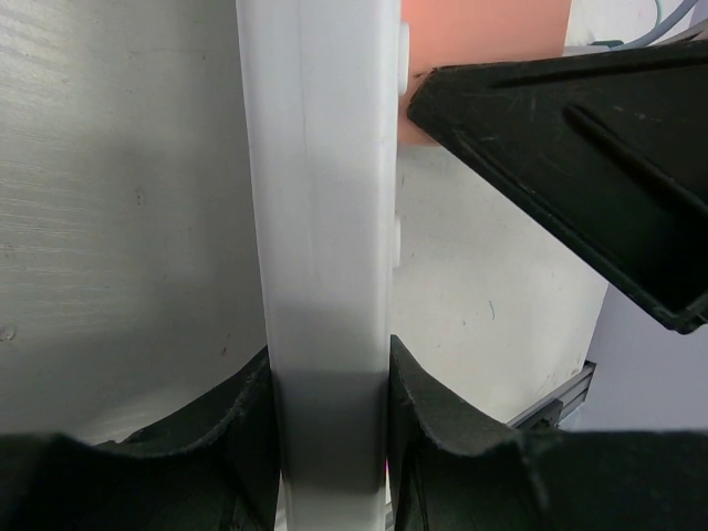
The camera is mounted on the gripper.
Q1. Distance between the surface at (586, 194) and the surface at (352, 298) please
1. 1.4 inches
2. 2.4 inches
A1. 2. 2.4 inches

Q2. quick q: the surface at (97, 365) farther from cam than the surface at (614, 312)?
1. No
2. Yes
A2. 1. No

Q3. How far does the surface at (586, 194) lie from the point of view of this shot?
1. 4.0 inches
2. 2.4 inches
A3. 1. 4.0 inches

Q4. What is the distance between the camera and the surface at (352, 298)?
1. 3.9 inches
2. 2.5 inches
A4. 1. 3.9 inches

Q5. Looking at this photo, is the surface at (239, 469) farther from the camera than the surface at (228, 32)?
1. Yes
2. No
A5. 2. No

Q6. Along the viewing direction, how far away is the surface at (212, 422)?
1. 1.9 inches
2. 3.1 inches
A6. 2. 3.1 inches

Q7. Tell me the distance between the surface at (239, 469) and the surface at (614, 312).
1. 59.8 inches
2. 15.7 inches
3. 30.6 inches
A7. 3. 30.6 inches

